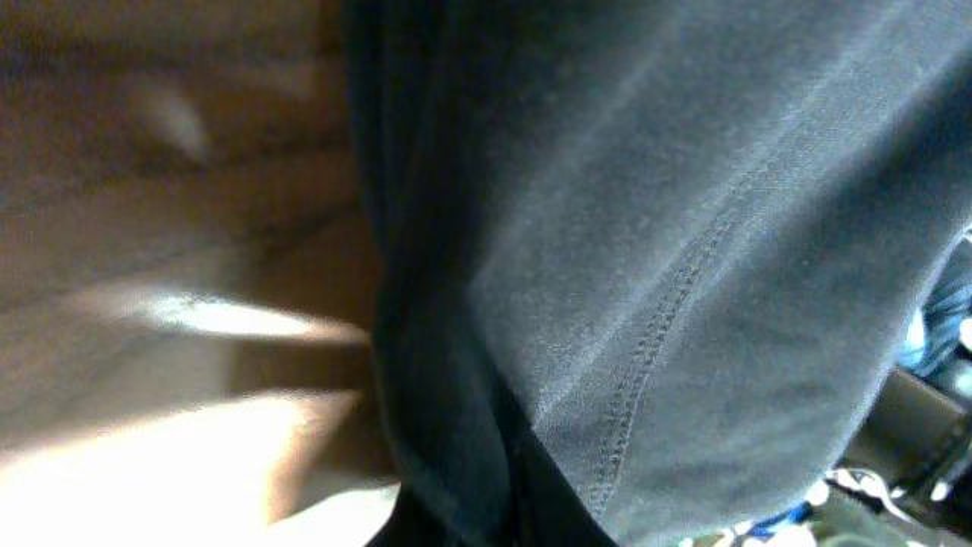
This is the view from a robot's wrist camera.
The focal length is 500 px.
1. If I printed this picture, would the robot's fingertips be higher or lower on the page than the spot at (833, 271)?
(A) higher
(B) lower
(B) lower
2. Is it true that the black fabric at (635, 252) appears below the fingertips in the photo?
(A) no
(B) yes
(A) no
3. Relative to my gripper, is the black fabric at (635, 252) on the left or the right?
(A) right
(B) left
(A) right
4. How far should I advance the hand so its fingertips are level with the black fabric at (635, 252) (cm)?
1.7 centimetres
